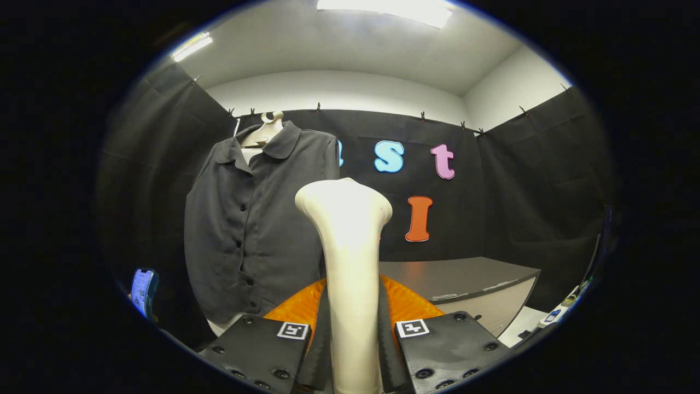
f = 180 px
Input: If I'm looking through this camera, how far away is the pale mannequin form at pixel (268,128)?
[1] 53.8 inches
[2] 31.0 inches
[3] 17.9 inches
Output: 3
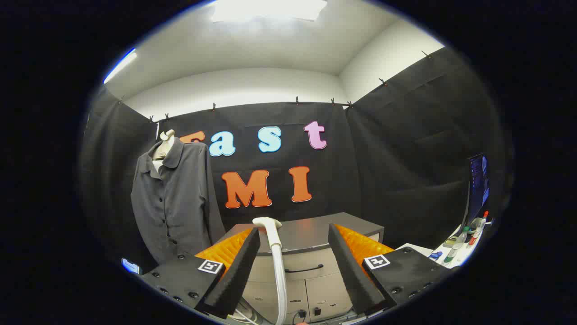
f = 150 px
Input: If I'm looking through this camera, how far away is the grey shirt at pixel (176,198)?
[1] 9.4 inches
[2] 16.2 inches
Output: 2
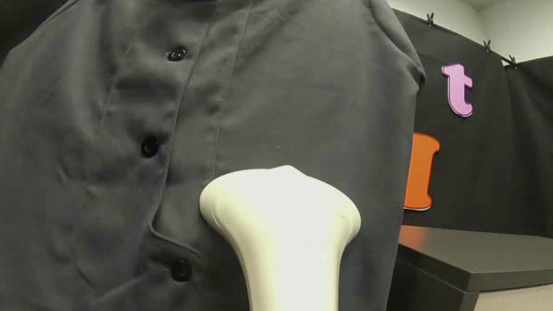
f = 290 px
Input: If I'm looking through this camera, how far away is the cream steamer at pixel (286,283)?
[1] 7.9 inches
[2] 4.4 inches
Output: 2
